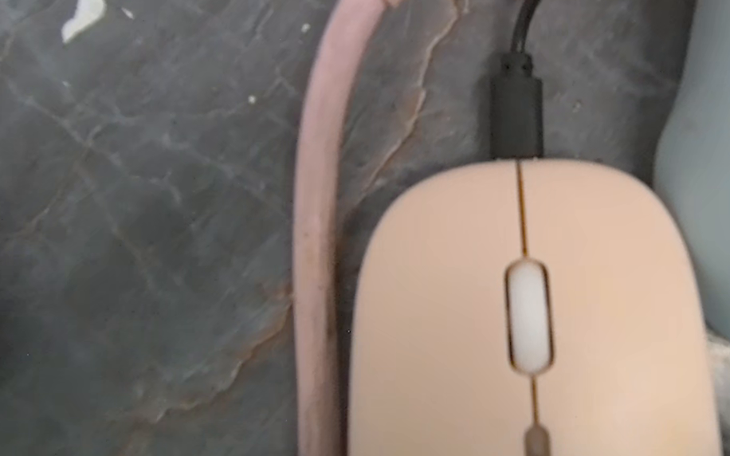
<question>Has the wireless mouse at (536, 408) got more than 200 mm of space between it and the camera? (yes/no)</question>
<answer>no</answer>
<question>Which is nearer to us in this shot, pixel (214, 92) or pixel (682, 271)?</question>
<answer>pixel (682, 271)</answer>
<question>Less than 60 mm from the camera: is that where the black plug at (516, 110) is? (yes/no)</question>
<answer>no</answer>
<question>Report the point-to-point distance between the wireless mouse at (536, 408) and pixel (214, 92). I need it in mm.</question>
<answer>81</answer>
<question>Work out how far pixel (405, 384) is from the camera's viewpoint. I need it in mm.</question>
<answer>82</answer>
<question>Compute the norm of the vector from pixel (623, 157) to the black plug at (516, 110). I need it in mm.</question>
<answer>23</answer>
<question>Any idea how far pixel (237, 136) is from pixel (682, 271)? I need it in mm.</question>
<answer>85</answer>
<question>Tell me how far into the scene pixel (297, 145) sits, measured from the camera. I need it in mm.</question>
<answer>105</answer>
